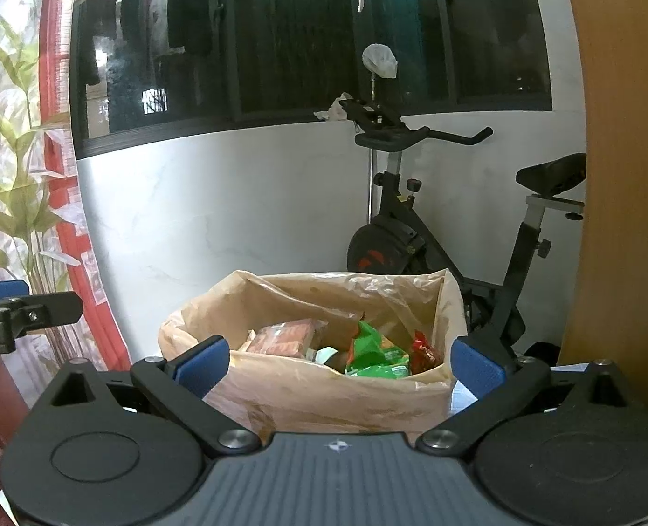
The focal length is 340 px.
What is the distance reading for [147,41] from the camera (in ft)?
3.91

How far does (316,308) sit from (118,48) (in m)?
1.49

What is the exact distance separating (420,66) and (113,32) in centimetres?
157.2

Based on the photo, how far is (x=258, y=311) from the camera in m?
0.52

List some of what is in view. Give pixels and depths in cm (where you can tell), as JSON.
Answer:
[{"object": "wooden panel", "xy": [643, 179]}, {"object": "red pack", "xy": [427, 349]}, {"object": "green pack", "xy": [376, 351], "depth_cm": 35.8}, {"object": "orange-brown pack", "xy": [285, 337], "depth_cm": 45.0}, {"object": "tan plastic bag", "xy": [341, 398], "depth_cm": 27.1}, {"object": "black exercise bike", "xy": [387, 247], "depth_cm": 155.3}]

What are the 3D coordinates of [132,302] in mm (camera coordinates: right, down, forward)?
(-794, 167, 1277)

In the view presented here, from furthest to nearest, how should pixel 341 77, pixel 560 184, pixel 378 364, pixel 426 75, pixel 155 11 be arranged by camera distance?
pixel 341 77
pixel 426 75
pixel 155 11
pixel 560 184
pixel 378 364

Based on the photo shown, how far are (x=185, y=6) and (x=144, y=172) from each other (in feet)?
2.87

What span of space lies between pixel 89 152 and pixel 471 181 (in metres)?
1.60

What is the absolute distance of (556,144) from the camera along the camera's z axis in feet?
3.36

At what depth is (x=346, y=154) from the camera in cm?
181.4

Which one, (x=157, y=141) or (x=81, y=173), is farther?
(x=157, y=141)

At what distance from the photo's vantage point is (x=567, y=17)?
2.580ft

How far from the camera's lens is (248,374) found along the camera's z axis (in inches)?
11.66

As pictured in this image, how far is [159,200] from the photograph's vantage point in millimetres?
1271

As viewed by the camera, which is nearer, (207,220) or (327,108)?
(207,220)

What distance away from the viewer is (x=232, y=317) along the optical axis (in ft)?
1.60

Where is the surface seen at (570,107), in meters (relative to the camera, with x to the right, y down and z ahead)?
(0.895, -0.566, 0.938)
